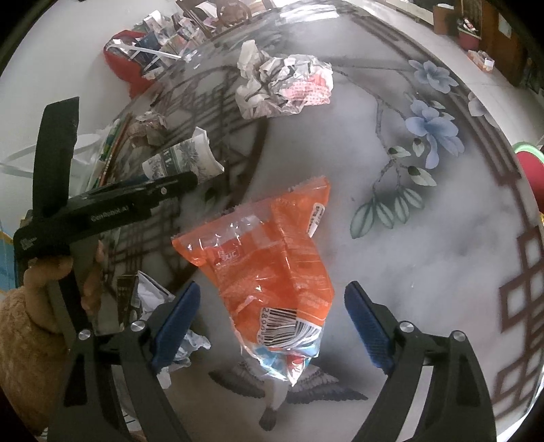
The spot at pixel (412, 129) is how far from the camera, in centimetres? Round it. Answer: 13 centimetres
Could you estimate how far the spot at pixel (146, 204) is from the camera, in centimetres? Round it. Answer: 13 centimetres
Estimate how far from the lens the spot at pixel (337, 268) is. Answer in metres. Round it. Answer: 0.14 metres
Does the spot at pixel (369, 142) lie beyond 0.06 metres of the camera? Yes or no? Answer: yes
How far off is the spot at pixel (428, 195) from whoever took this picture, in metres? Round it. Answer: 0.12 metres
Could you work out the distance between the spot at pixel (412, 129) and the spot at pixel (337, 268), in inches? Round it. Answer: 5 inches
